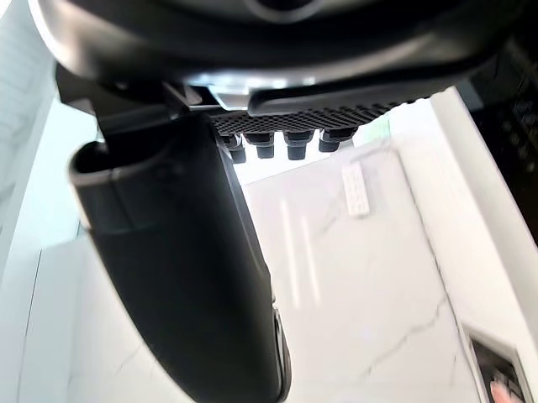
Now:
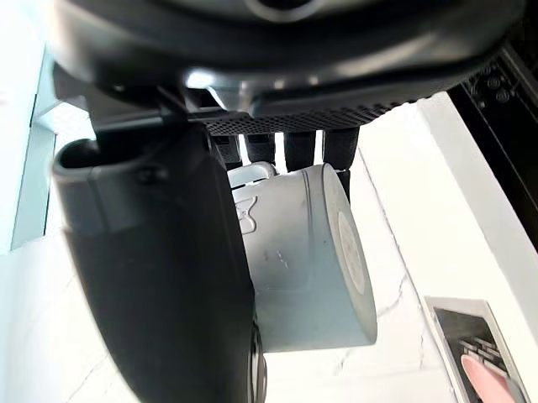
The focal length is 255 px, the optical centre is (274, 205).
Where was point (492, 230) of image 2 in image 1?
[524, 286]
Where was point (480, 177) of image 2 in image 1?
[519, 232]
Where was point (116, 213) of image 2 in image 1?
on the gripper
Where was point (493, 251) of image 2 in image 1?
[522, 307]
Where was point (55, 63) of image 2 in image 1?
on the gripper
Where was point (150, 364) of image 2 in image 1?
on the gripper
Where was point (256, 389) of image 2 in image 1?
on the gripper
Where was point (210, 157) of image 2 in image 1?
on the gripper
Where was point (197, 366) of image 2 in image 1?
on the gripper
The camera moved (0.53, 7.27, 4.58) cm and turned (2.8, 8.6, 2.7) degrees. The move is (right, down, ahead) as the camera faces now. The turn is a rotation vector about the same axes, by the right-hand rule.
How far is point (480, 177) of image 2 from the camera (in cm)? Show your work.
Match in image 1: (519, 232)
Lens distortion: small
Without the rotation = (519, 232) rotated by (-2.8, -8.6, -2.7) degrees = (456, 231)
Parallax in y = 231 - 177 = 54 px
Pixels from centre = 231 - 205 = 26 px
Depth = (focal length * move down - pixels from centre * move ahead) / parallax = (255 * 7.27 - 26 * 4.58) / 54 = (1853.85 - 119.08) / 54 = 1734.77 / 54 = 32.1 cm
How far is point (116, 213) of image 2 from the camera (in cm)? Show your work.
Match in image 1: it moves with the camera, so can't triangulate
Estimated depth: about 4.6 cm
